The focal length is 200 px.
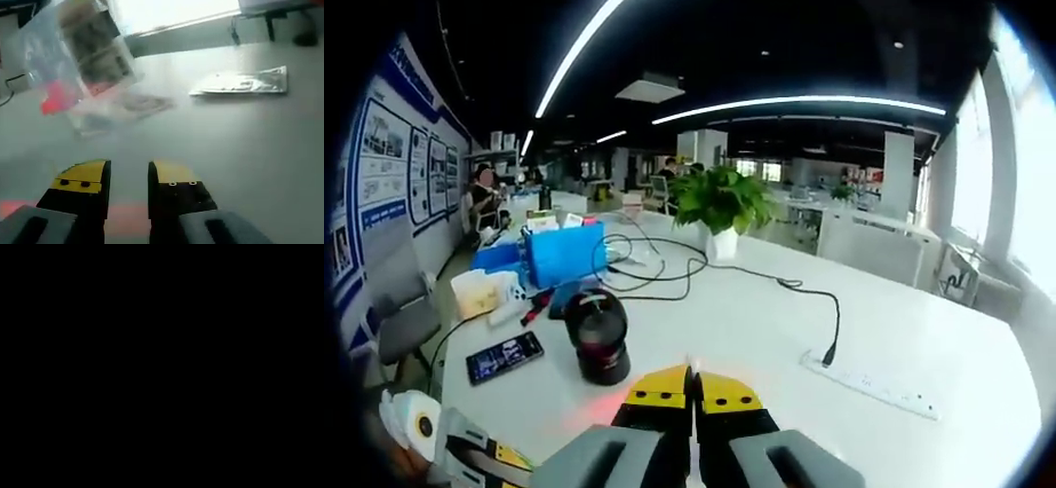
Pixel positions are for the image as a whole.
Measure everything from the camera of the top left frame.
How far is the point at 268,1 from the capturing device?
2.330 ft

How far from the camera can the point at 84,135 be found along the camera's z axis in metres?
0.30

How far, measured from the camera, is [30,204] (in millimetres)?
145

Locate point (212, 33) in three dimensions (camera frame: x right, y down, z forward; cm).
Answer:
(39.1, -61.9, 134.7)

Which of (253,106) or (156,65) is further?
(156,65)

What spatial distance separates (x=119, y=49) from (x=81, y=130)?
0.17 meters

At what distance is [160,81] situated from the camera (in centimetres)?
52.6

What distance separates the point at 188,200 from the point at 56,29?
0.24m

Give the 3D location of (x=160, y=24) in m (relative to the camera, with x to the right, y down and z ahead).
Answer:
(0.013, -0.864, 1.658)

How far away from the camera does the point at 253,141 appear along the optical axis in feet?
0.60

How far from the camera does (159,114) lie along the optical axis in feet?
1.05

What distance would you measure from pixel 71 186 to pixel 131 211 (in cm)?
6.7

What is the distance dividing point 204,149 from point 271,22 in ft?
2.96

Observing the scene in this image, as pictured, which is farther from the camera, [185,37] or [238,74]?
[185,37]

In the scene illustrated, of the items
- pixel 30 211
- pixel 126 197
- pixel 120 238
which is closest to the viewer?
pixel 30 211

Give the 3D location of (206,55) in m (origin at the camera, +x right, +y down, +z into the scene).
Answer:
(0.178, -0.244, 0.731)

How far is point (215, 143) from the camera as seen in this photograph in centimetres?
20.4

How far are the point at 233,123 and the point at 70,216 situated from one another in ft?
0.67

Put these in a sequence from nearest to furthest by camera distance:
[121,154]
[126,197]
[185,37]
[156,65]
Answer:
[126,197]
[121,154]
[156,65]
[185,37]

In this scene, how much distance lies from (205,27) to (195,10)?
150 millimetres

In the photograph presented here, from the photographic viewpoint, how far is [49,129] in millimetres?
341

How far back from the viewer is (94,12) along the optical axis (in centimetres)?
20.6
